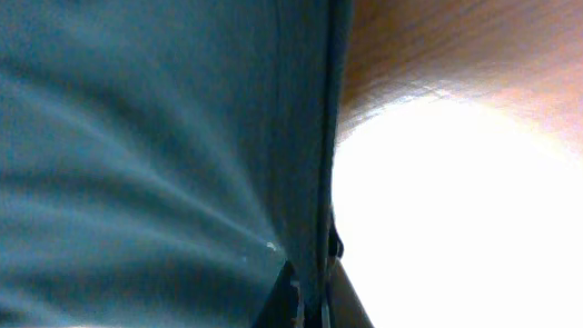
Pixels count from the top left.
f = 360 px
Tell me how far it is between point (466, 161) and point (221, 57). I need it in mm. Roughly is fine. Leave out the unit.
102

Tell me how far it is between point (533, 78) and point (424, 255). I need it in mm. Roughly is fine. Leave out the unit.
86

Tell me how far it is between point (576, 147) and point (378, 311). I need it in mm. Roughly is fine. Leave out the unit.
118

How far is point (424, 255) from me, looking through this camera, in mm? Roughly is fine. Leave out the unit.
160

Looking at this photo, what's the depth of point (378, 311), in mm? Roughly is fine. Leave out the unit.
184

